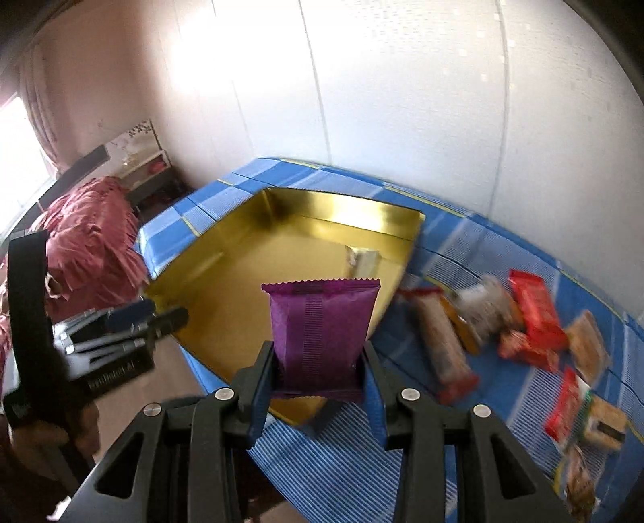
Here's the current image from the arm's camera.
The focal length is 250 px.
> How much distance separates the camera from the surface at (x=113, y=355)? [inches]
4.0
> Can you see whether the surface at (x=189, y=130) or the surface at (x=327, y=309) is farther from the camera?
surface at (x=189, y=130)
> Which is farther away in this picture, the surface at (x=153, y=310) or the surface at (x=338, y=327)?
surface at (x=153, y=310)
> Compare the surface at (x=235, y=439) with the surface at (x=166, y=279): which one is closer to the camera?
surface at (x=235, y=439)
> The surface at (x=166, y=279) to the surface at (x=113, y=355), how far? [inches]
8.7
> Kindly provide the distance between the surface at (x=153, y=310) and the surface at (x=338, y=327). [inches]
8.1
> Please estimate how far the surface at (x=189, y=130) lies from the surface at (x=235, y=439). [inches]
61.3
